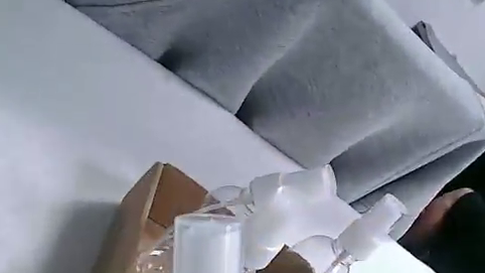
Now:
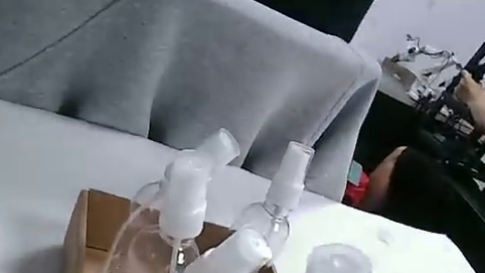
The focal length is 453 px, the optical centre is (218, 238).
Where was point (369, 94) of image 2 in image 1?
[475, 151]
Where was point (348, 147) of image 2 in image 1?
[429, 195]
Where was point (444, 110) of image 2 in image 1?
out of view
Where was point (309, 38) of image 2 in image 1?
[443, 78]
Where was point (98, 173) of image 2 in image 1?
[175, 137]
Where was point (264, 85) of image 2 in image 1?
[375, 107]
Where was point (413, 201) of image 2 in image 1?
[460, 250]
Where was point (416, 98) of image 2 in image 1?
out of view
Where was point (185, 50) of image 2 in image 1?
[311, 48]
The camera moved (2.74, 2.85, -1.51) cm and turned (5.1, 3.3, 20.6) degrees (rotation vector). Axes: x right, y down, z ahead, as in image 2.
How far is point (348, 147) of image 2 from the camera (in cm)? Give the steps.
In image 1: (429, 195)
Lens distortion: small
Corrected for the turn = (429, 195) rotated by (-5.1, -3.3, -20.6) degrees = (376, 171)
Disparity in x = 376 - 348 = 28 px
Pixels from centre = 376 - 218 = 158 px
Depth = (focal length * move right - pixels from centre * move ahead) / disparity = (453 * 2.74 - 158 * (-1.51)) / 28 = (1241.22 - (-238.58)) / 28 = 1479.8 / 28 = 52.9 cm
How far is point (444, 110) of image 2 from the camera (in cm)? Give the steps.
In image 1: out of view, so can't triangulate
Depth by eye: about 186.1 cm
